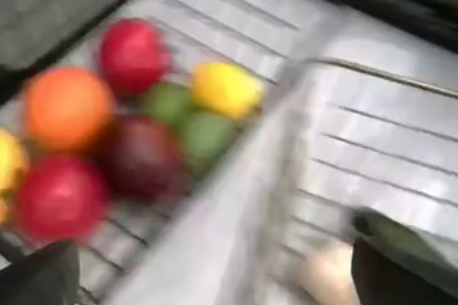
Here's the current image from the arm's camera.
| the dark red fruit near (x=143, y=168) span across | 0.059 metres |
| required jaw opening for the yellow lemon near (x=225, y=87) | 0.063 metres |
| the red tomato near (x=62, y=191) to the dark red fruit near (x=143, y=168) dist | 0.059 metres |
